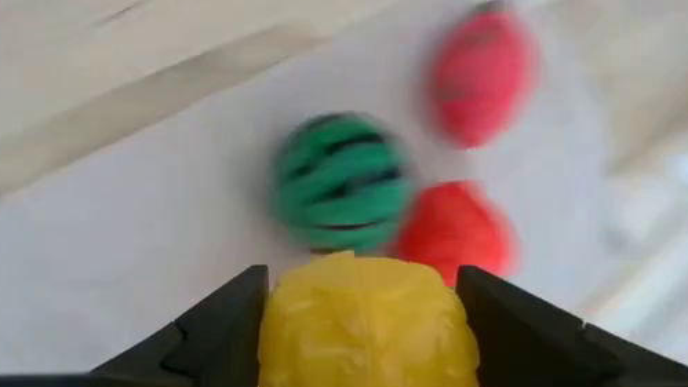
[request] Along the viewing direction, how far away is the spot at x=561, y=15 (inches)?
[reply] 12.1 in
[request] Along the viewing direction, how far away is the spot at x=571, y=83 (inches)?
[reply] 12.4 in
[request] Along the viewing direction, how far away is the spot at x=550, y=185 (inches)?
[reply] 12.2 in
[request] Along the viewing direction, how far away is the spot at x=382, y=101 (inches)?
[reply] 9.6 in
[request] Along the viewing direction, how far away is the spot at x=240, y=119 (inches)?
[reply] 8.2 in
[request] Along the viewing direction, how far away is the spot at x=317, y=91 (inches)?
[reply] 8.9 in
